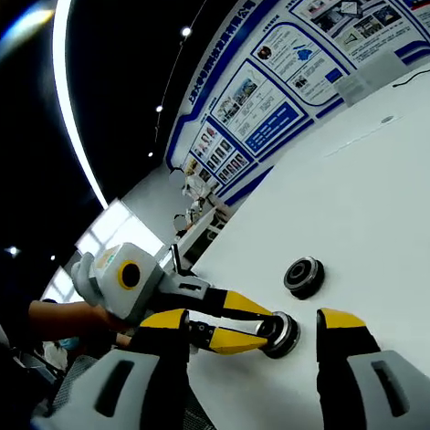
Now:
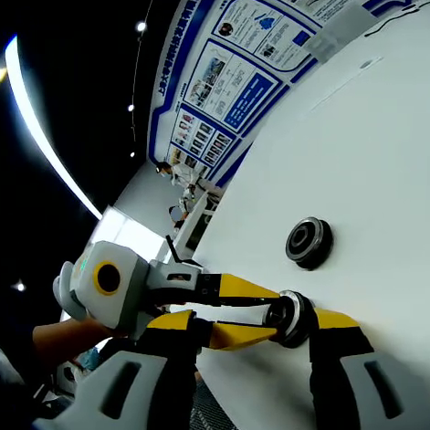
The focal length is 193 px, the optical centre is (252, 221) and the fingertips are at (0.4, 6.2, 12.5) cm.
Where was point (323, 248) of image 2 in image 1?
[315, 284]
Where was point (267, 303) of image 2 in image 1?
[261, 319]
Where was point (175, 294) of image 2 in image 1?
[183, 300]
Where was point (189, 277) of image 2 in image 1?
[199, 289]
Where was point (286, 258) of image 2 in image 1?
[282, 286]
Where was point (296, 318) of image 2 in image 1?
[283, 333]
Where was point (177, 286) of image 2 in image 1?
[187, 294]
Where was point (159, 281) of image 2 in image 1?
[171, 287]
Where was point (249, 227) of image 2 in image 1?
[254, 254]
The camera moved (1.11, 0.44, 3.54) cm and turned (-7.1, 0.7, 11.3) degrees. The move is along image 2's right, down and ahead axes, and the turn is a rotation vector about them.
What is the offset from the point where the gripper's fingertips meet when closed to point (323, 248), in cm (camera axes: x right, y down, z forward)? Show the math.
In image 1: (315, 284)
Lens distortion: small
Corrected for the turn = (315, 284) rotated by (7.1, -0.7, -11.3) degrees = (319, 246)
Shift in x = 319 - 323 = -4 px, too small to triangulate
Depth: about 14.3 cm
Right of the camera: about 5.5 cm
Down from the camera: about 2.1 cm
From the fingertips = (right, down, depth) - fingertips = (5.5, 2.1, 14.3) - (0.4, 6.2, 12.5) = (5.1, -4.1, 1.8) cm
Would the fingertips close on that exact spot? no
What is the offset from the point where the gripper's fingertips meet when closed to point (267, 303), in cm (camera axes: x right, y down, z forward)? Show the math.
In image 1: (261, 319)
Lens distortion: too large to triangulate
Depth: about 14.2 cm
Right of the camera: about 1.2 cm
Down from the camera: about 6.4 cm
From the fingertips = (right, down, depth) - fingertips = (1.2, 6.4, 14.2) - (0.4, 6.2, 12.5) = (0.8, 0.2, 1.7) cm
Would the fingertips close on that exact spot? no
